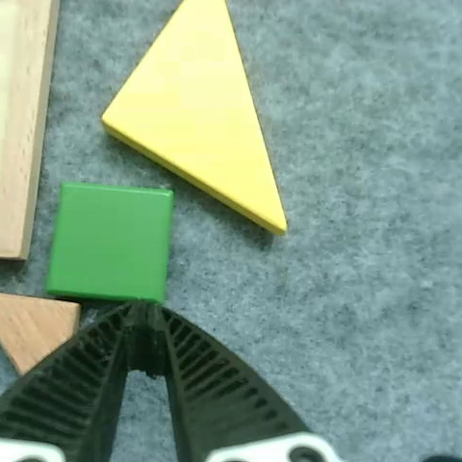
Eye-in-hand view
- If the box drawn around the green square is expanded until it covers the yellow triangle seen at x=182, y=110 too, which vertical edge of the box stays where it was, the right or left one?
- Left
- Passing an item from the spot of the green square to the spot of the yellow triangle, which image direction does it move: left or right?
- Right
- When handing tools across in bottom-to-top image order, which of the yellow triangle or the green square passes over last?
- The yellow triangle
